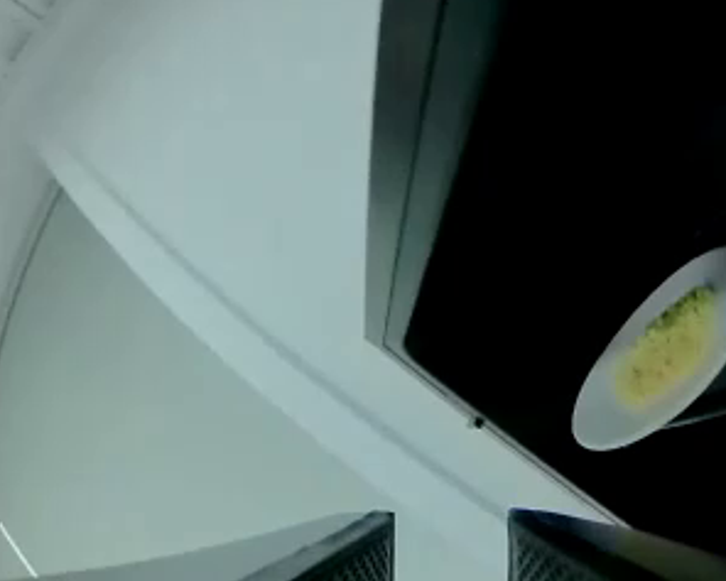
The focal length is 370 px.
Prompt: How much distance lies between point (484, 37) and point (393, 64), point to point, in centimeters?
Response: 2.9 cm.

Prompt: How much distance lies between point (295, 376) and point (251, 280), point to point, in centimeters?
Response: 21.8 cm.

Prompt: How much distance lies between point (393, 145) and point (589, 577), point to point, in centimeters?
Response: 12.9 cm.

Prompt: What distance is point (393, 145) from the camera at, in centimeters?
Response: 12.1 cm.

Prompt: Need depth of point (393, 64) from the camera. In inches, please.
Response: 3.8 in.

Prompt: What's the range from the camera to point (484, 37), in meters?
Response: 0.076 m.

